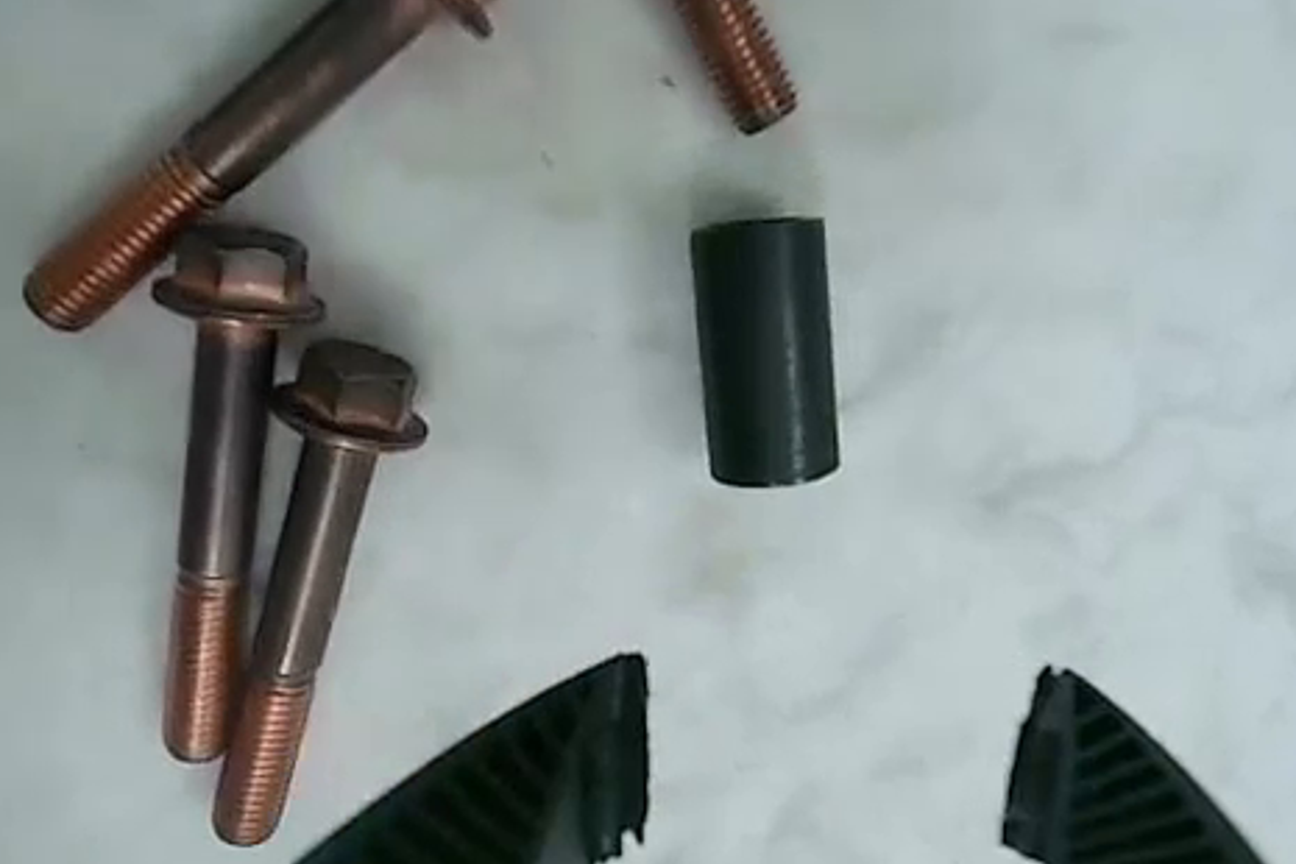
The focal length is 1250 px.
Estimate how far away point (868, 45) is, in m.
0.167
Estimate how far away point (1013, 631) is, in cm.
19.2
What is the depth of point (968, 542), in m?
0.187
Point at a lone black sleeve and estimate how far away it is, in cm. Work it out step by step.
Location: (767, 352)
Edges: (755, 218), (778, 485)
Size in pixels = √((778 − 755)² + (485 − 218)²) = 268 px
Physical size ≈ 3.4 cm
Distance from the camera = focal length × physical size ÷ size in pixels = 1250 × 3.4 ÷ 268 = 15.9 cm
